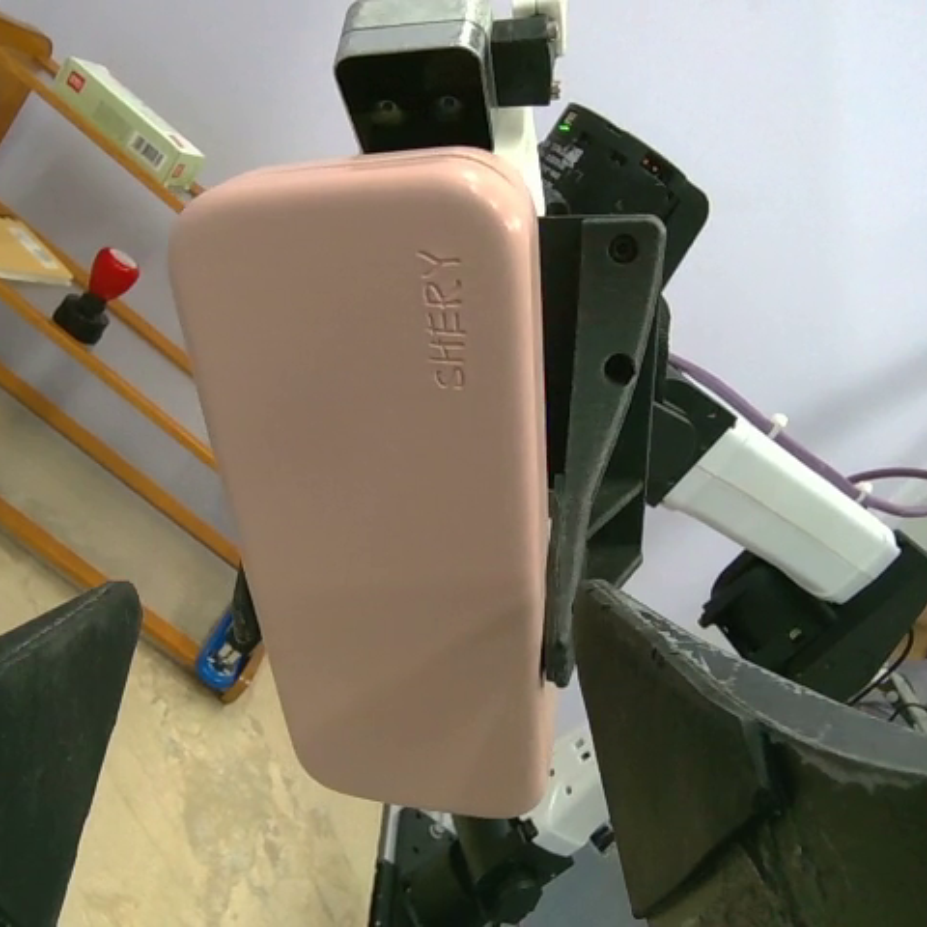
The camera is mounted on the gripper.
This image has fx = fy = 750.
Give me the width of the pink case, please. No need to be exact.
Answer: 68 mm
